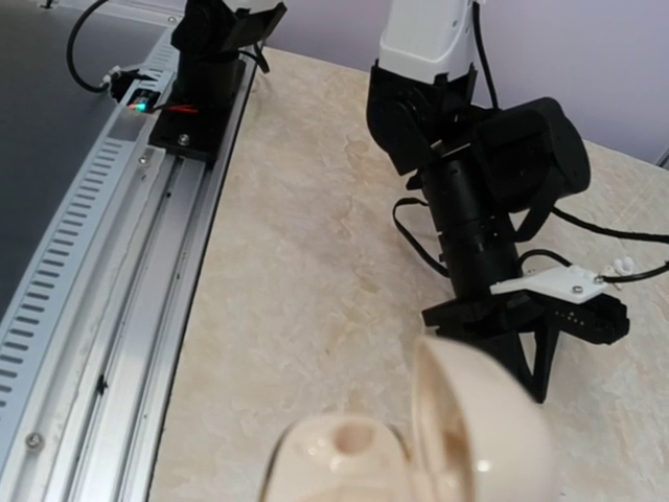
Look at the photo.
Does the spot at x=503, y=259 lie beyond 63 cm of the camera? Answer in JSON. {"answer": false}
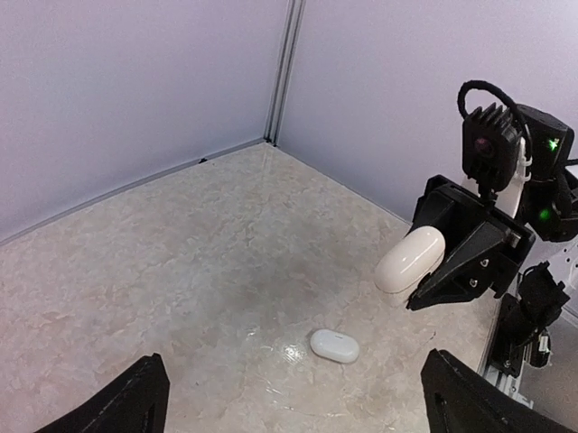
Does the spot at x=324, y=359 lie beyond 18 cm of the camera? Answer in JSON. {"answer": true}
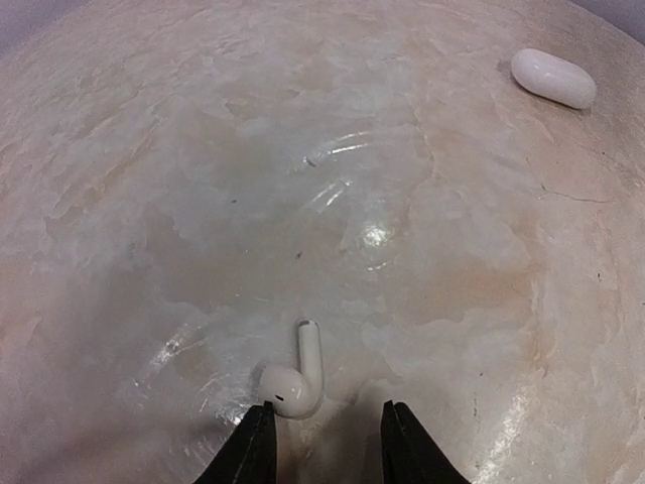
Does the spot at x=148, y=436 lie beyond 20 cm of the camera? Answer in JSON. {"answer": false}
